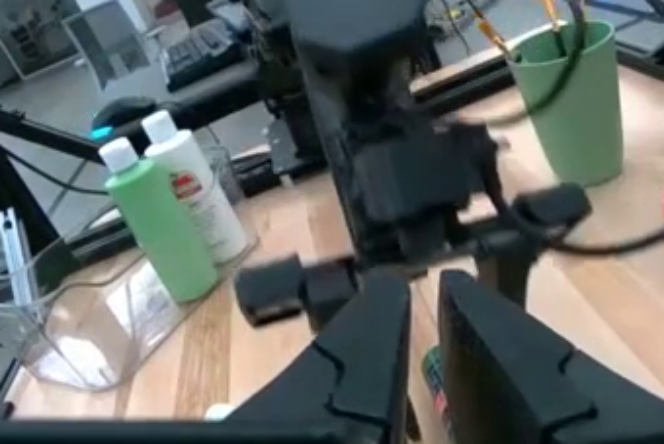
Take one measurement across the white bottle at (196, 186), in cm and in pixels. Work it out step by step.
Physical size ≈ 16.6 cm
Edge pixels: (149, 115), (239, 252)
Apparent size = √((239 - 149)² + (252 - 115)²) = 164 px
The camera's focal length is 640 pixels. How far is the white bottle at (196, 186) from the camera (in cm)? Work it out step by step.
Distance from the camera = focal length × physical size / apparent size = 640 × 16.6 / 164 = 64.8 cm
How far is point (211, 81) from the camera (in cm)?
113.7
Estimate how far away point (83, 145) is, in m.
0.741
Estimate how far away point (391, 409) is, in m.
0.068
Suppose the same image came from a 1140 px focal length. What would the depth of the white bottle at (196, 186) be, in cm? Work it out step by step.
Distance from the camera = focal length × physical size / apparent size = 1140 × 16.6 / 164 = 115.4 cm
